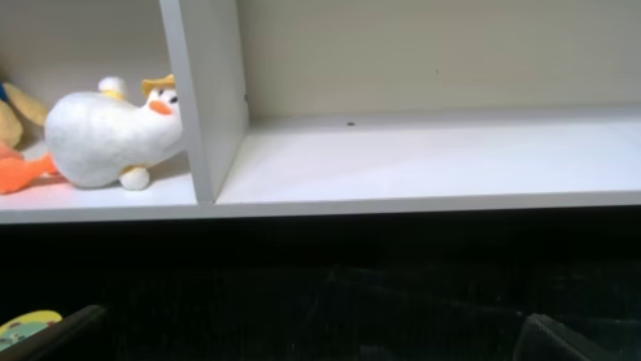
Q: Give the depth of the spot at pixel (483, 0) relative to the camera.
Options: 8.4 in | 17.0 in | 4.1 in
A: 17.0 in
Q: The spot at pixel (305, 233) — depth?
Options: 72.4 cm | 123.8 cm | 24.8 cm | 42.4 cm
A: 42.4 cm
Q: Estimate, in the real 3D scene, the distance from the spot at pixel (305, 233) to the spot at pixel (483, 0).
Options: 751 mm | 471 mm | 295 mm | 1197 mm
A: 295 mm
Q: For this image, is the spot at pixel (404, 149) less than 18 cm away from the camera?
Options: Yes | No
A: No
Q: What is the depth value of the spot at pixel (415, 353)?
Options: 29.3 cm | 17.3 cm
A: 29.3 cm
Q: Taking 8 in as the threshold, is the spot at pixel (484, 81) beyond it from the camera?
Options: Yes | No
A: Yes
